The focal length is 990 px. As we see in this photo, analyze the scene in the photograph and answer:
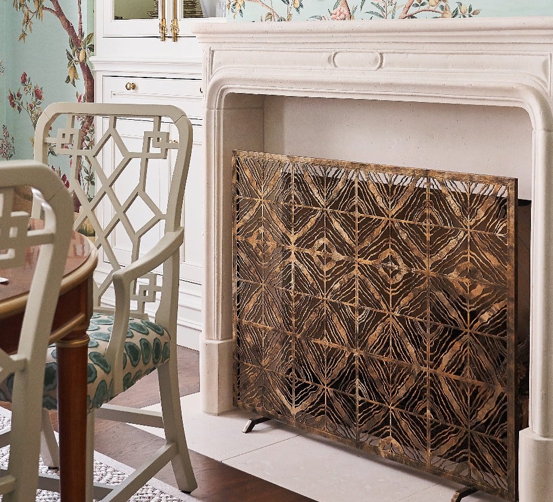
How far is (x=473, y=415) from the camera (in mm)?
2465

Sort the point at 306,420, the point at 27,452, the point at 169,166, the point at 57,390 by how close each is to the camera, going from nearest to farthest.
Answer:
the point at 27,452 → the point at 57,390 → the point at 306,420 → the point at 169,166

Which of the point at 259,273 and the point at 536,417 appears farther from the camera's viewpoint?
the point at 259,273

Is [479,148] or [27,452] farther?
[479,148]

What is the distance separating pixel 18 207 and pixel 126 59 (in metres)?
1.41

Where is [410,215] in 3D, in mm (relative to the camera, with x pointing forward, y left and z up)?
(2543, -347, 92)

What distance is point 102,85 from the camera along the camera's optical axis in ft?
13.5

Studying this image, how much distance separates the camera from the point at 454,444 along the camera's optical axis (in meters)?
2.51

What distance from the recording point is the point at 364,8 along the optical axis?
2.77 m

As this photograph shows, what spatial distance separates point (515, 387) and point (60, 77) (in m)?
2.68

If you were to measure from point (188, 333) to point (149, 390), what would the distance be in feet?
1.67

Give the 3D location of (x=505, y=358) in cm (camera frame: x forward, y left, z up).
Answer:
(238, -55, -26)

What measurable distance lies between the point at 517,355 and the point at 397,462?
0.50 m

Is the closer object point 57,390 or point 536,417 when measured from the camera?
point 57,390

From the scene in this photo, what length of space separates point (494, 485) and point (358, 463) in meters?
0.44

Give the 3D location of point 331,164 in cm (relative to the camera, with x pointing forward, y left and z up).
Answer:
(274, -15, 24)

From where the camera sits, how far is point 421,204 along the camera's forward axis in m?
2.51

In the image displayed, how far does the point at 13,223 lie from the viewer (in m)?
1.23

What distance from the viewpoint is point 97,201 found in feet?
8.00

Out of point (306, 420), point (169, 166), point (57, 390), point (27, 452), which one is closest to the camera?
point (27, 452)

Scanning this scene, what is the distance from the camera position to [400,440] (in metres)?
2.65

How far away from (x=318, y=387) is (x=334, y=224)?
0.48m

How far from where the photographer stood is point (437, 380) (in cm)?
254
